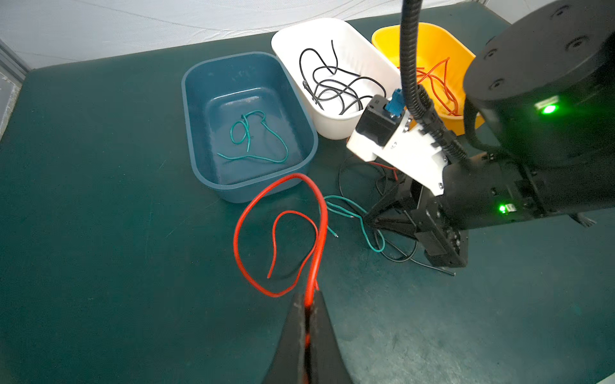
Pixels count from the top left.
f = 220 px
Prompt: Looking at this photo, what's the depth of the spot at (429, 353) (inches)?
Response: 9.2 in

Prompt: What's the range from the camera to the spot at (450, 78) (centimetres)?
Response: 43.1 cm

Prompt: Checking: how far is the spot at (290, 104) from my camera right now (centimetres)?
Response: 35.9 cm

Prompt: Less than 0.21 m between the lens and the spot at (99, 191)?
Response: no

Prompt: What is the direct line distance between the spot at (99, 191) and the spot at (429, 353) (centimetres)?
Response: 47.4 cm

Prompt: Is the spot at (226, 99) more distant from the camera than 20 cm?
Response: yes

